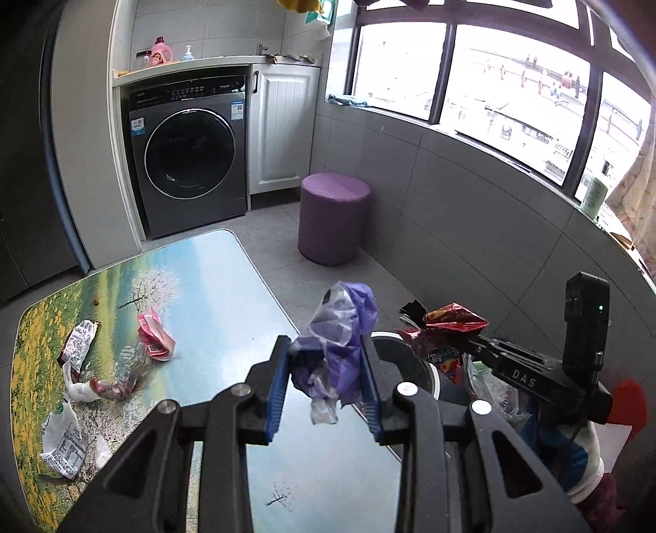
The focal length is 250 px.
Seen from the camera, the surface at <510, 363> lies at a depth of 136 millimetres.
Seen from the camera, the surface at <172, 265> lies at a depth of 400 millimetres.
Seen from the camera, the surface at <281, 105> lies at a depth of 1129 millimetres.
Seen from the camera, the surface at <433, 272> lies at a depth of 954 millimetres.
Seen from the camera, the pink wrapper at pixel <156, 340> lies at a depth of 265 millimetres.
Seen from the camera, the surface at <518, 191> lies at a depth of 552 millimetres.
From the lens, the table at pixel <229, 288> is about 380 millimetres away.
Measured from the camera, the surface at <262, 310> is 355 millimetres away.
